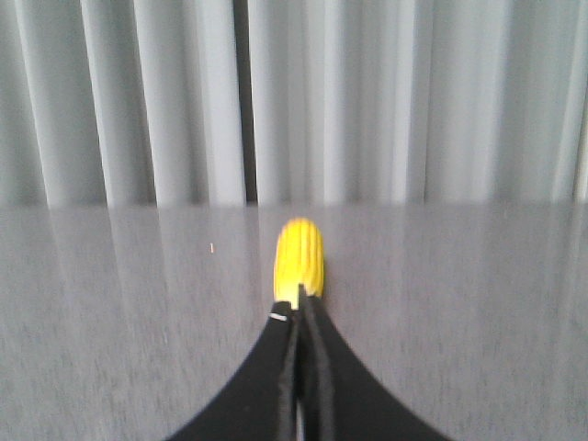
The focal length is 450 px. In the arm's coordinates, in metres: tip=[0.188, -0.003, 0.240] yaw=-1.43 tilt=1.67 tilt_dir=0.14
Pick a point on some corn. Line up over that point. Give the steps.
Corn: at (300, 260)
Spot straight below the gripper: below the picture
Gap right in the picture ≈ -0.004 m
Gap up in the picture ≈ 0.278 m
Picture right, in the arm's axes = (cos(yaw), sin(yaw)) = (cos(-1.43), sin(-1.43)) = (0.140, -0.990)
Picture up, in the arm's axes = (-sin(yaw), cos(yaw)) = (0.990, 0.140)
Move = gap right · picture right + gap up · picture up = -0.004 · (0.140, -0.990) + 0.278 · (0.990, 0.140) = (0.275, 0.043) m
Goal = tip + move = (0.188, -0.003) + (0.275, 0.043) = (0.463, 0.040) m
Length of the move = √(0.275² + 0.043²) = 0.278 m
Already lined up (within 0.02 m)? 0.278 ≥ 0.02, so no
